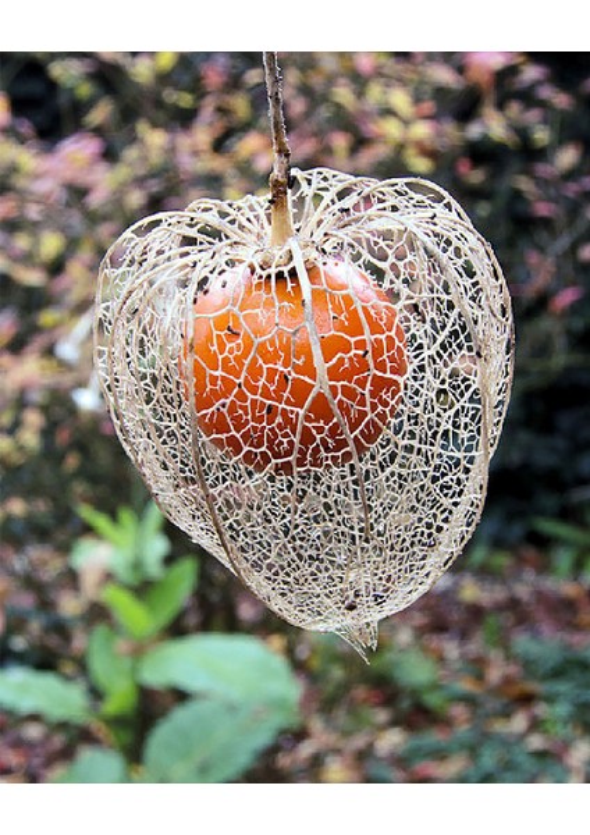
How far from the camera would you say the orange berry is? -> 14.8 centimetres
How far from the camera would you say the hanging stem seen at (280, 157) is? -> 14.3 centimetres
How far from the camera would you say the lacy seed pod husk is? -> 14.8 centimetres
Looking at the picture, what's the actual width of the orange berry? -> 2.2 centimetres
